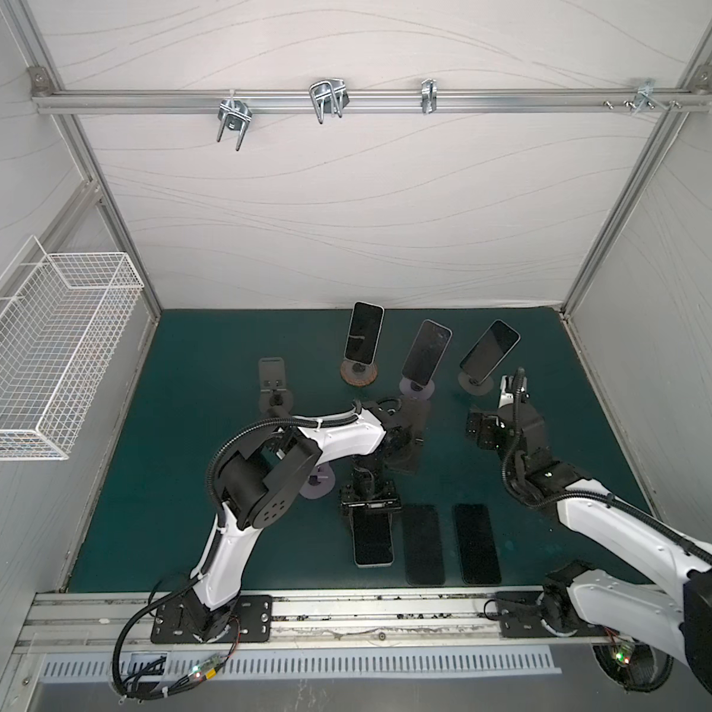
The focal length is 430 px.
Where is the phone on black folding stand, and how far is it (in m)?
(479, 558), 0.816 m
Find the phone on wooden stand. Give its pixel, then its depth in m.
(368, 318), 1.021 m
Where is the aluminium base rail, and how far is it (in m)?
(59, 621), 0.763 m
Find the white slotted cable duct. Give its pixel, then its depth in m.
(359, 663), 0.714 m
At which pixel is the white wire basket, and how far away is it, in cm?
(20, 373), 70.1 cm
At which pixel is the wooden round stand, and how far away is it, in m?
(357, 375), 1.101 m
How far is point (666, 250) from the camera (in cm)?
91.2
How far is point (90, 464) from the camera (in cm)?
95.2
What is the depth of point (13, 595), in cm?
72.6
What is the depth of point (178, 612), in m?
0.754
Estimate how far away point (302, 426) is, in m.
0.567
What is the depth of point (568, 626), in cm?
67.9
